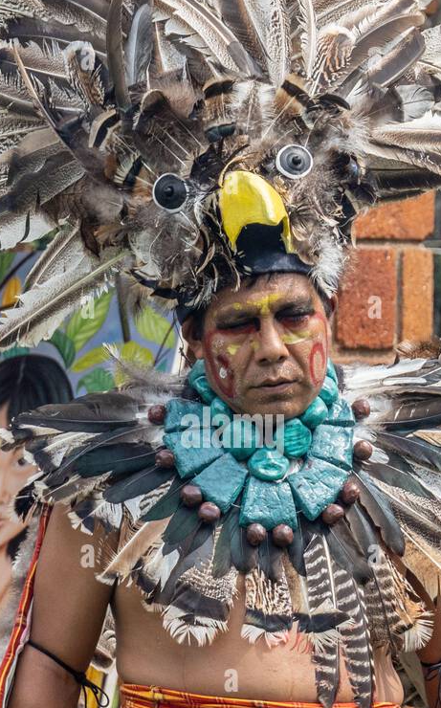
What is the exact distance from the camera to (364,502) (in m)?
2.83

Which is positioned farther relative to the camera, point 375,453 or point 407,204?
point 407,204

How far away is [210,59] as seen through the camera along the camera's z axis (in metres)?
2.78

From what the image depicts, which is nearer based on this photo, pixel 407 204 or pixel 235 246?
pixel 235 246

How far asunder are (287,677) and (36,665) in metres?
0.44

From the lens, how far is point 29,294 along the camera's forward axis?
118 inches

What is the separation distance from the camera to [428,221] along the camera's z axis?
4326mm

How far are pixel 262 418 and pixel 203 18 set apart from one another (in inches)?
26.3

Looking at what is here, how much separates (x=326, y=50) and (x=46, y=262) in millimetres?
629

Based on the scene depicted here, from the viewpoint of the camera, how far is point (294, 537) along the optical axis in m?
2.77

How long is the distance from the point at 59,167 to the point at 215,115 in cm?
31

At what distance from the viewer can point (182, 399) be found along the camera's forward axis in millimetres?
2907

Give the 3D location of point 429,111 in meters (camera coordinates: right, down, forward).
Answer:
(0.38, -0.44, 3.03)

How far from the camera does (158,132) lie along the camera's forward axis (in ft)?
9.18

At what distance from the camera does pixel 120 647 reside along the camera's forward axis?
2835mm

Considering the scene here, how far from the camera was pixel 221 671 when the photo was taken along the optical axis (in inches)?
106

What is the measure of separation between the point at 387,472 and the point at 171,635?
486 millimetres

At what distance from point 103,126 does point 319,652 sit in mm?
943

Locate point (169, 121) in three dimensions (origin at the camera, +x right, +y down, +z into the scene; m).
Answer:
(-0.08, -0.38, 2.79)

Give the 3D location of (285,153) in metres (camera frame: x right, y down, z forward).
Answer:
(0.11, -0.33, 2.77)
